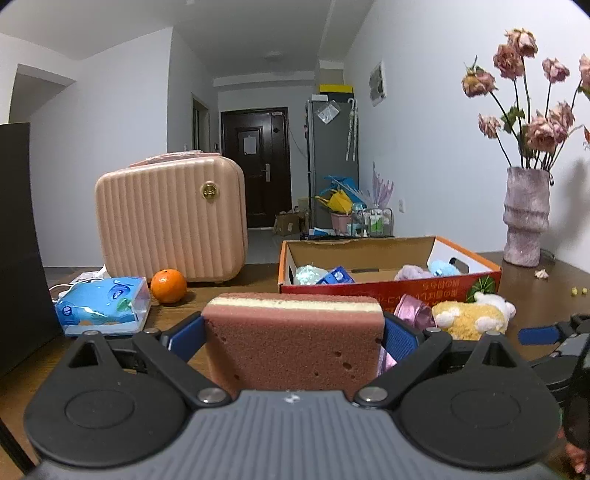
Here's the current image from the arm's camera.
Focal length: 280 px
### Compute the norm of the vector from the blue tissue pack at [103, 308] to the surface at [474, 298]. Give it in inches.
20.6

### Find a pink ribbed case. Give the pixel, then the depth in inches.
[170, 218], 18.2 in

